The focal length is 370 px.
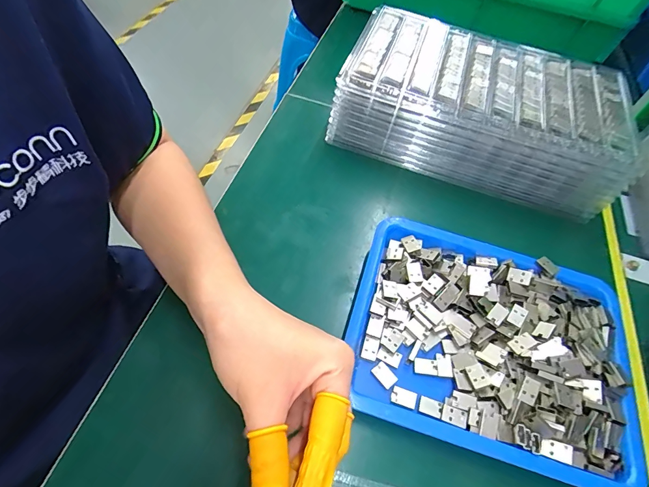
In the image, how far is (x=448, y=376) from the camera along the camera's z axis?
283 millimetres

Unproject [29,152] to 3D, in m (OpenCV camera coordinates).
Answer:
(-0.152, -0.047, 0.193)

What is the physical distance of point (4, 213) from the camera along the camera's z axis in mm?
187

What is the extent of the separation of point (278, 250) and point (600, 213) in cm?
32.4

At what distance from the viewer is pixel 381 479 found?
0.807 feet

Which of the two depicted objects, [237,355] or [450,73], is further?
[450,73]

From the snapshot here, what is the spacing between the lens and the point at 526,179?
385mm

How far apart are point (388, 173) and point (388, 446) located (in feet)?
0.915

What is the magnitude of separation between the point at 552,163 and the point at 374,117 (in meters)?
0.179

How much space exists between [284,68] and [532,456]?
134.6 centimetres

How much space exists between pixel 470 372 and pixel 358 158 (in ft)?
0.844

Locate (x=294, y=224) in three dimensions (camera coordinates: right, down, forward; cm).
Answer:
(-2.9, -1.8, 36.2)

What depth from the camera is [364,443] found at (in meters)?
0.254

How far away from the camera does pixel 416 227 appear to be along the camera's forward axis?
0.341 m

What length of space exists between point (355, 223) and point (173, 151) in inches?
7.15

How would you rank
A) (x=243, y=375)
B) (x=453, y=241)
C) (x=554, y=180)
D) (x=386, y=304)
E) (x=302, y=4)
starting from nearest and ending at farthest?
1. (x=243, y=375)
2. (x=386, y=304)
3. (x=453, y=241)
4. (x=554, y=180)
5. (x=302, y=4)

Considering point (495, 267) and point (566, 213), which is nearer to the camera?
point (495, 267)

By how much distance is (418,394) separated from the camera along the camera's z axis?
274 mm

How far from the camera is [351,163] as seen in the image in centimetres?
43.1

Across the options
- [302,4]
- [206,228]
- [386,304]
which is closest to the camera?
[206,228]

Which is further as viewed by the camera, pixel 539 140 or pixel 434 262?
pixel 539 140

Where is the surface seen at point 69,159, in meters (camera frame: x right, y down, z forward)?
(-0.144, -0.047, 0.211)

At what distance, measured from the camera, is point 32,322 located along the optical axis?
0.222 metres
